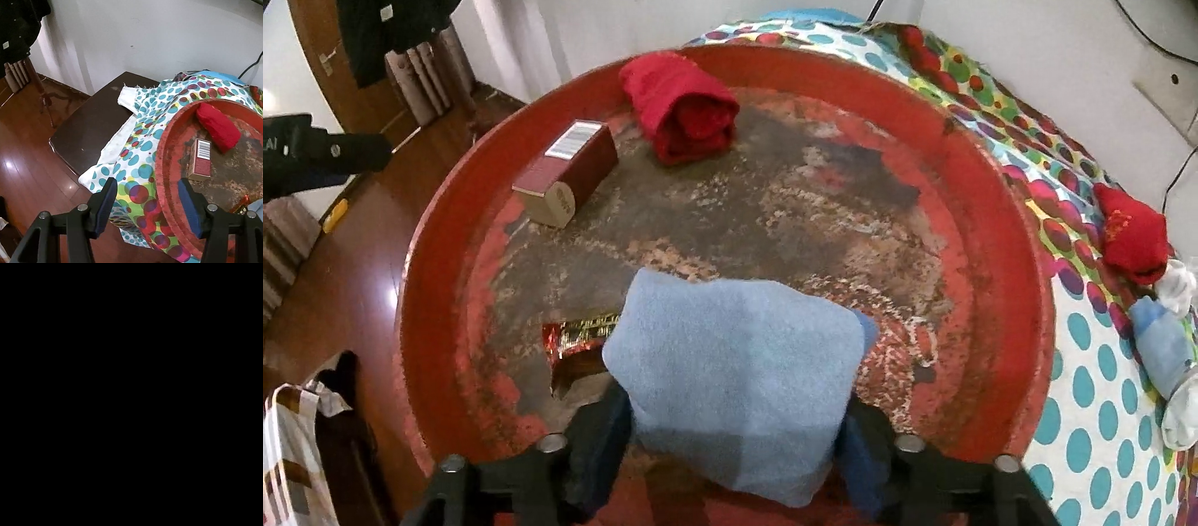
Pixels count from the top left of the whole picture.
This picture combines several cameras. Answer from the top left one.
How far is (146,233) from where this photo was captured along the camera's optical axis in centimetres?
16.6

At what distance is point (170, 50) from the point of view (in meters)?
0.449

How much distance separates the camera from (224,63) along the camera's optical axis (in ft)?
1.146

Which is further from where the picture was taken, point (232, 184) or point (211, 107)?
point (211, 107)

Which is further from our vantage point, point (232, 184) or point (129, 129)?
point (129, 129)

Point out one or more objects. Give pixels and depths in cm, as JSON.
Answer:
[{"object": "dark table", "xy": [94, 124], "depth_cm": 47.4}, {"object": "box", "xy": [200, 159], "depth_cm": 18.8}, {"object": "red cloth", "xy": [217, 129], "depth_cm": 20.4}]

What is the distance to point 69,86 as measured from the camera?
4.201 ft

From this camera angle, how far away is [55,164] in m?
0.918

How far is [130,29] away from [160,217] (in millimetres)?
639

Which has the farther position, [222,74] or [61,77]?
[61,77]

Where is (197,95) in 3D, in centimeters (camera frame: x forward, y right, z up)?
(30.0, 15.5, 8.9)

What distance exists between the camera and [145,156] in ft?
0.757

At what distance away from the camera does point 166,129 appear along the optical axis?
0.702ft

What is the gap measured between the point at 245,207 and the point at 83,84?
119.7 cm

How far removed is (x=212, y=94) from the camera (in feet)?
0.976

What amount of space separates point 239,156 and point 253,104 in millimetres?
209

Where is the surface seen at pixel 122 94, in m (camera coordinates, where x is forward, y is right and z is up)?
(0.545, -0.037, 0.146)

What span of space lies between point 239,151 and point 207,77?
0.224m
